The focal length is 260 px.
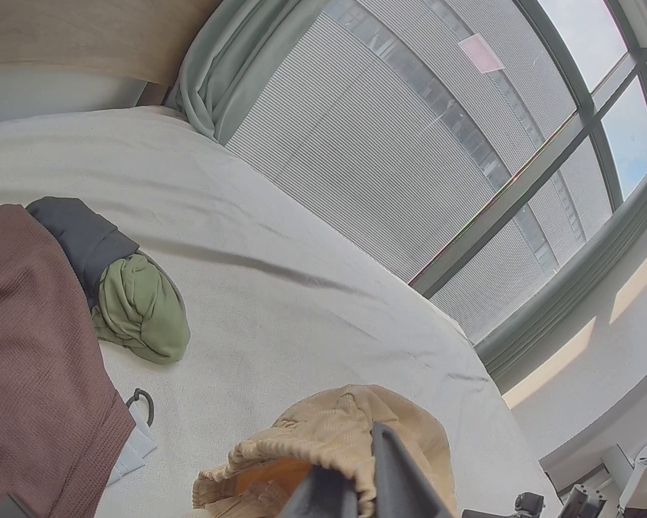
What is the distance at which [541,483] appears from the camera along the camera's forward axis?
481 millimetres

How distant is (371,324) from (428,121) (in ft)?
3.465

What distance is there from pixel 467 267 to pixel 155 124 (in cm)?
160.3

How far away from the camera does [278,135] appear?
1.141 metres

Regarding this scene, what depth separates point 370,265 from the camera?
1.131 m

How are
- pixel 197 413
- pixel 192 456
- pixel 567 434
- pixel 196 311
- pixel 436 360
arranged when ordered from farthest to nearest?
pixel 567 434 → pixel 436 360 → pixel 196 311 → pixel 197 413 → pixel 192 456

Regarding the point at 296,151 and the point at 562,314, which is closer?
the point at 296,151

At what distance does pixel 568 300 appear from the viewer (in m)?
1.359

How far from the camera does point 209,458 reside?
19.7 cm

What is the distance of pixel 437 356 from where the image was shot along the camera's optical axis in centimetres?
79.4

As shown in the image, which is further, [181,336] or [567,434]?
[567,434]

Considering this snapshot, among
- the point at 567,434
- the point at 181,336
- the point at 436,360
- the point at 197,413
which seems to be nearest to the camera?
the point at 197,413

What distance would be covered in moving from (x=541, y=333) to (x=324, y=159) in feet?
6.265

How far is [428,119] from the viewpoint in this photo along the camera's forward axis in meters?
1.137

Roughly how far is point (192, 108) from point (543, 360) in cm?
260.4

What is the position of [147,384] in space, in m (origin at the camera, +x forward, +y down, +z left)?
(0.220, 0.120, 0.183)

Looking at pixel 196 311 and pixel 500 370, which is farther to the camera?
pixel 500 370

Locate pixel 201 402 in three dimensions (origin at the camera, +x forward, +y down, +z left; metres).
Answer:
(0.241, 0.149, 0.136)

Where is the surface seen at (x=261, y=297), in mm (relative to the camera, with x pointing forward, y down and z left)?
(452, 67, 111)

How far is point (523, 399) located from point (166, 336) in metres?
2.250

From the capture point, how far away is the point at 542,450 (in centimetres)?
108.2

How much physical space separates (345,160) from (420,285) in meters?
0.833

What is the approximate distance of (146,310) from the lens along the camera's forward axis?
0.803 ft
